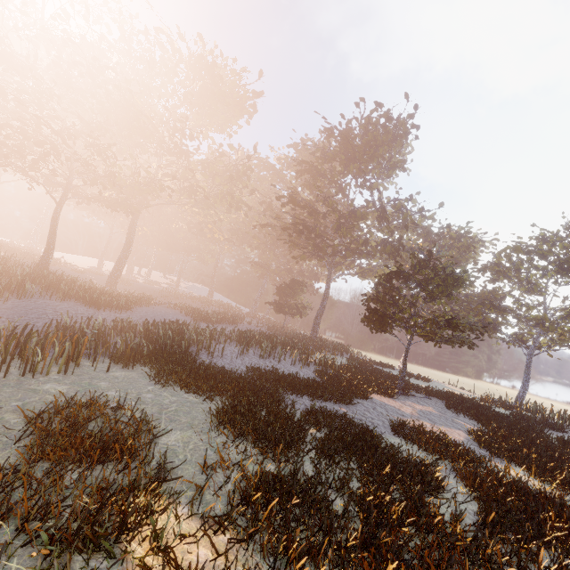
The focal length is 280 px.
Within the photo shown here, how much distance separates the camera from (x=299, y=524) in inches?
175

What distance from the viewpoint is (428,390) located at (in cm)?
2008

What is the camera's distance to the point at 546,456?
11.1m

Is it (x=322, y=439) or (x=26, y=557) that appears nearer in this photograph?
(x=26, y=557)

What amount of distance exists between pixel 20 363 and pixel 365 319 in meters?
16.8

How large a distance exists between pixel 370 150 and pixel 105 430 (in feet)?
109

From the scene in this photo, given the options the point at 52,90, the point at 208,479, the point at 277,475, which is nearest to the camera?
the point at 208,479

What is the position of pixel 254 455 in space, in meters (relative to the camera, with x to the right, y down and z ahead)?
(-0.71, 3.96, 6.61)

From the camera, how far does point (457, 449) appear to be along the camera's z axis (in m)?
10.1

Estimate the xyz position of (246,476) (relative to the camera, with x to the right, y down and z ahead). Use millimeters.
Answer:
(-774, 3835, 5695)

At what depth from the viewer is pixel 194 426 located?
7.37 meters

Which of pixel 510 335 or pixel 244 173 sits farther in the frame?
pixel 244 173

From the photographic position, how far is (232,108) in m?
41.9

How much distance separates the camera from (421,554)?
4.50 meters

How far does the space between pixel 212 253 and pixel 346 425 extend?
5647cm

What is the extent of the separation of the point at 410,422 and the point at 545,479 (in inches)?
167

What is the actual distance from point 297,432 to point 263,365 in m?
8.97

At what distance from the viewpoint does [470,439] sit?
11578mm

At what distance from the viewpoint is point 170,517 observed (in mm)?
4332

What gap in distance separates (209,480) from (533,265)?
32.1 meters

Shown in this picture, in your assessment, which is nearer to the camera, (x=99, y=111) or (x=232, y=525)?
(x=232, y=525)

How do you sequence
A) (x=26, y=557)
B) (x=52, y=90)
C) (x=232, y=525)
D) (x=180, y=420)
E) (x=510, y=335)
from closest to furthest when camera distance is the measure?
(x=26, y=557), (x=232, y=525), (x=180, y=420), (x=52, y=90), (x=510, y=335)

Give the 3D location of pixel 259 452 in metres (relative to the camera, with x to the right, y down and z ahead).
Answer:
(-0.60, 4.00, 6.79)
